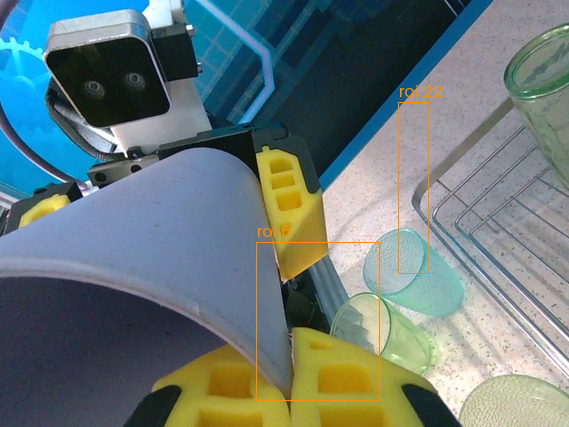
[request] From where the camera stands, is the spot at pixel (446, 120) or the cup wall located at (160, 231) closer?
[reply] cup wall located at (160, 231)
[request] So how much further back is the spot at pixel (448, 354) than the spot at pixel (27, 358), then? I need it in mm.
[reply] 271
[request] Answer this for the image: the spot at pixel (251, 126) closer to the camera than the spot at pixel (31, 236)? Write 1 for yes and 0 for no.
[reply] 0
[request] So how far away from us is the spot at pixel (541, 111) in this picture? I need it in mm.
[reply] 261
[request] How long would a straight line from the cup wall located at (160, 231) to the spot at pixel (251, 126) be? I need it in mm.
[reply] 134
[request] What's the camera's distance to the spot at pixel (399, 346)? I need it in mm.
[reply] 337
